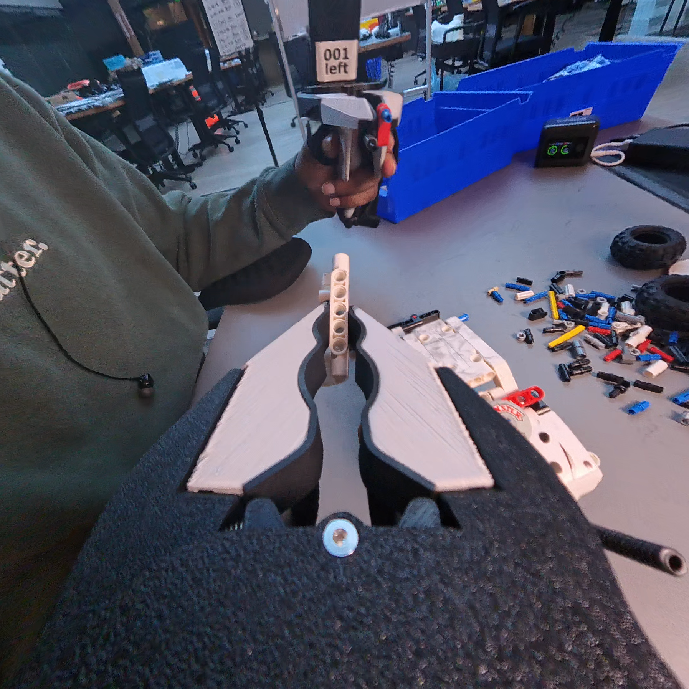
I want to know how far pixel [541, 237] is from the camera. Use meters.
I'd estimate 0.39 meters.

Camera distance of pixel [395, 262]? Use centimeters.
41 centimeters.

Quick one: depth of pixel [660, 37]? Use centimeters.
Maybe 368 centimeters.

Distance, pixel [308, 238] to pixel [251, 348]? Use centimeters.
About 24 centimeters.

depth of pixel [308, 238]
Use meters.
Around 0.51 meters.

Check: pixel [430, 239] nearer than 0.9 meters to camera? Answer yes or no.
Yes

